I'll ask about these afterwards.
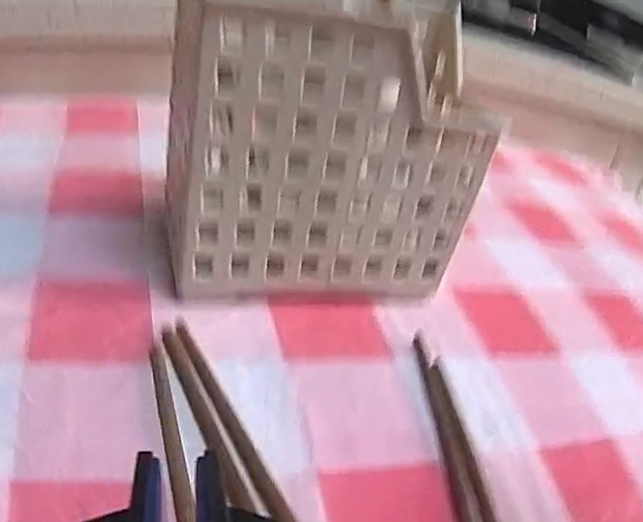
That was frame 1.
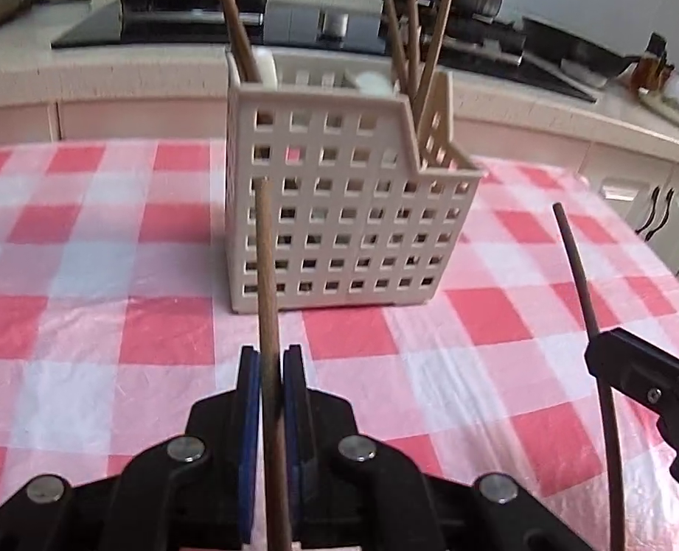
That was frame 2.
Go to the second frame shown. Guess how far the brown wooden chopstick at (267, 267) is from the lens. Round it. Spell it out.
fifteen centimetres
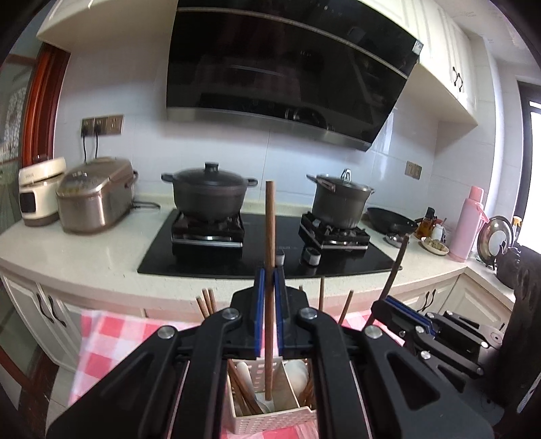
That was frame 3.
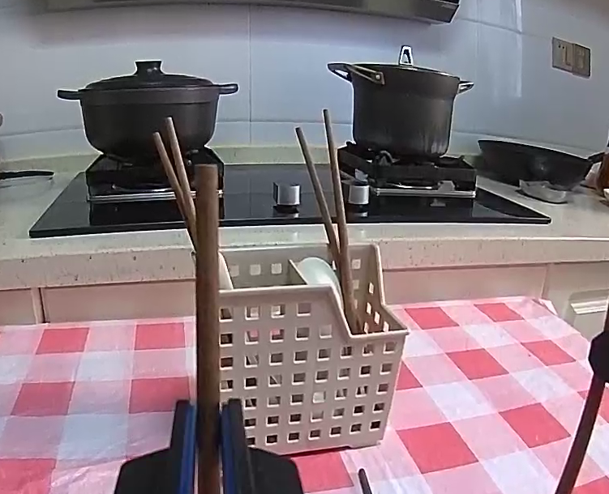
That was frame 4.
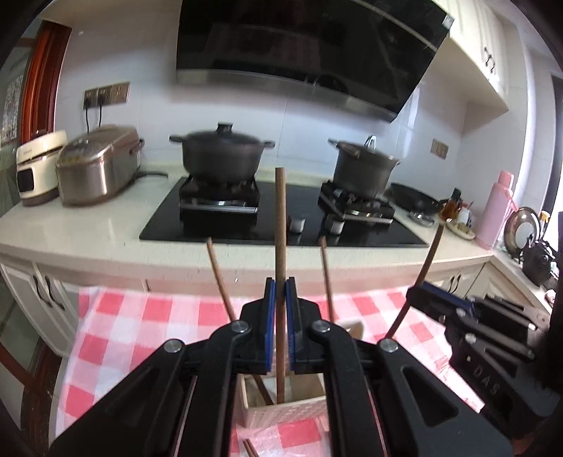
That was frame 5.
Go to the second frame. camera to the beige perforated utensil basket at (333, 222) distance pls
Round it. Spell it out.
twenty-five centimetres
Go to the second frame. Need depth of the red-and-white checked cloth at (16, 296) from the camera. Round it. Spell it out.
twenty-five centimetres
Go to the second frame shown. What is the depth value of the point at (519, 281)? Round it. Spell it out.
thirty-seven centimetres
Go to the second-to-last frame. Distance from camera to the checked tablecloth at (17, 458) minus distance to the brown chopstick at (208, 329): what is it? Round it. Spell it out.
twenty centimetres
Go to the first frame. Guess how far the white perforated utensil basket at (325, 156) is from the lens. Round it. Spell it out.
twenty-five centimetres
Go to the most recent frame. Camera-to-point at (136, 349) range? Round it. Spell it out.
twenty-seven centimetres
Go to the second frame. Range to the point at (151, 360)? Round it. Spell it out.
twenty-four centimetres
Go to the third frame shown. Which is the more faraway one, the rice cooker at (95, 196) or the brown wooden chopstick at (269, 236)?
the rice cooker
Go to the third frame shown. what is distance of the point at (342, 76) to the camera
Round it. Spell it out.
sixty centimetres
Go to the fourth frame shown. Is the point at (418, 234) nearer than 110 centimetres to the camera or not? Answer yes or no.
yes
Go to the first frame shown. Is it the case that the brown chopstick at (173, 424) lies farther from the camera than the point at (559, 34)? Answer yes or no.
no
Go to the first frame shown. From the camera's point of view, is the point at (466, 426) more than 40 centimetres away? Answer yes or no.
no
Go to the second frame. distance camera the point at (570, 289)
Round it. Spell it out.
thirty-seven centimetres
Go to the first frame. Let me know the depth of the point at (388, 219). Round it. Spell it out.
twenty-eight centimetres
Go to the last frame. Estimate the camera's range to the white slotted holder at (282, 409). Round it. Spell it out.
fifteen centimetres
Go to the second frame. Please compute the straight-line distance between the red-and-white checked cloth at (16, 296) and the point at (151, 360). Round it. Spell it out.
eleven centimetres
